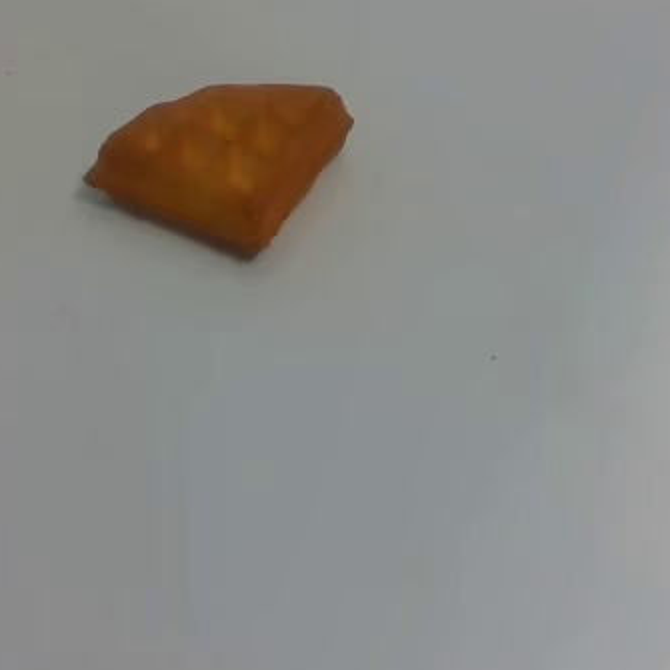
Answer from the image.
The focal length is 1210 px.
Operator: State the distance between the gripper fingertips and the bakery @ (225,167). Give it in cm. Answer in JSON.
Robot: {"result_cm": 39}
